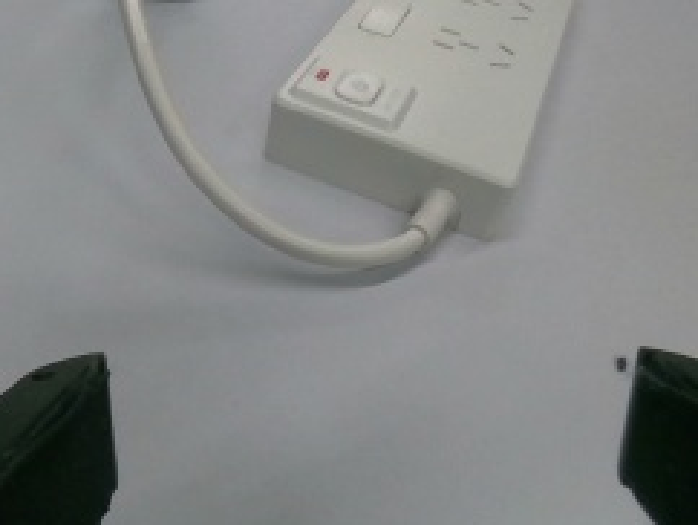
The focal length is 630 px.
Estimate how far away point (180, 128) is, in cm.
17.7
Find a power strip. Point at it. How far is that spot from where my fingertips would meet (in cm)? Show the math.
Where the fingertips would meet: pixel (353, 388), depth ≈ 11.4 cm
Power strip: pixel (405, 111), depth ≈ 21.1 cm
Ahead = object depth - fingertip depth = 21.1 - 11.4 = 9.7 cm
Right of the fingertips ≈ 2.6 cm
Down from the fingertips ≈ -8.7 cm
Total distance = sqrt(ahead^2 + right^2 + down^2) = sqrt(9.7^2 + 2.6^2 + (-8.7)^2) = 13.3 cm
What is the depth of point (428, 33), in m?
0.247
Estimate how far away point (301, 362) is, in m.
0.177
